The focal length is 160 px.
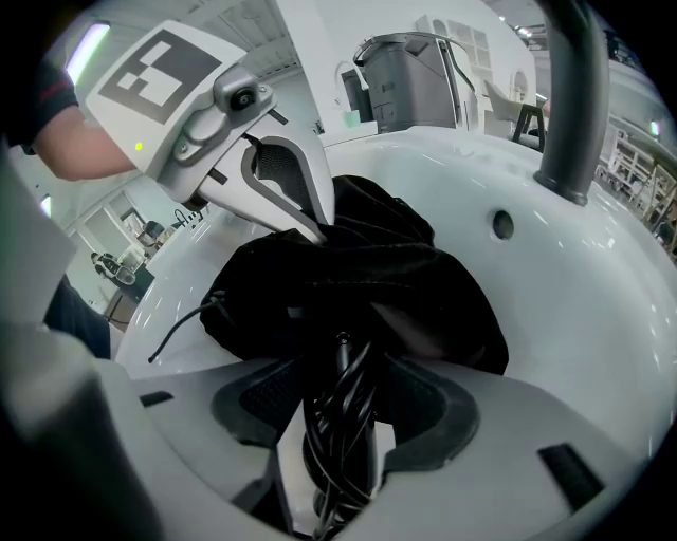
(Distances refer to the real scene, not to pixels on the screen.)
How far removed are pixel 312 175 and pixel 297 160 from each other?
1.6 centimetres

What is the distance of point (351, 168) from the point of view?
250 millimetres

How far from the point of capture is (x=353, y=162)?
24.9 centimetres

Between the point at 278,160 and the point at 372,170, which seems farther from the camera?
the point at 372,170

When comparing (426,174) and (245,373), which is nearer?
(245,373)

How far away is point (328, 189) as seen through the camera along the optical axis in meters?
0.12

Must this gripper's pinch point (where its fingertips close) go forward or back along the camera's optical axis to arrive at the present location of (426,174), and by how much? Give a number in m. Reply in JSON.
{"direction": "forward", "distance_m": 0.042}

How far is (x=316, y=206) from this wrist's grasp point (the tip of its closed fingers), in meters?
0.11

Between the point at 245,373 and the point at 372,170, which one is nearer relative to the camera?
the point at 245,373

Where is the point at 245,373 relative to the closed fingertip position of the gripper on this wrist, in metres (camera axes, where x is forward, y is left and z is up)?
(-0.052, 0.032, 0.012)

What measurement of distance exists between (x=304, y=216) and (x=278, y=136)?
6.2cm

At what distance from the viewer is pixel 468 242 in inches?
4.37

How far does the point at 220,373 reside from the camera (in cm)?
5.0

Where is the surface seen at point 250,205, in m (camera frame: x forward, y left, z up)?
(0.096, 0.062, 0.047)

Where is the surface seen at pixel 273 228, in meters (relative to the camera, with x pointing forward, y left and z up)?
(0.109, 0.049, 0.033)

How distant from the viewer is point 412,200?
0.606ft

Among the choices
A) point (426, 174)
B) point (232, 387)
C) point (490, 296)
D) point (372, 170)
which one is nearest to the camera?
point (232, 387)

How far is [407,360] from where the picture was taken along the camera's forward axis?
7.7cm

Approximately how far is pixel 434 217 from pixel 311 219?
0.12m

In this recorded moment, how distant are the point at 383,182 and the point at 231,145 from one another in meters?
0.22

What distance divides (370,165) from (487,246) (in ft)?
0.76

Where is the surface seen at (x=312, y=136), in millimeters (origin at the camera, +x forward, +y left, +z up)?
(100, 22, 106)

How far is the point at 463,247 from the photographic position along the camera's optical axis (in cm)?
11.6

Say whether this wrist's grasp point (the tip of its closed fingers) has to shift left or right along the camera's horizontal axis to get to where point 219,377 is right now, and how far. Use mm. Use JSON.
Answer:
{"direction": "left", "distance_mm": 40}

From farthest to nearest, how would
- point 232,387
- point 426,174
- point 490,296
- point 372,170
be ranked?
point 372,170
point 426,174
point 490,296
point 232,387

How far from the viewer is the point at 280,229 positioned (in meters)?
0.11
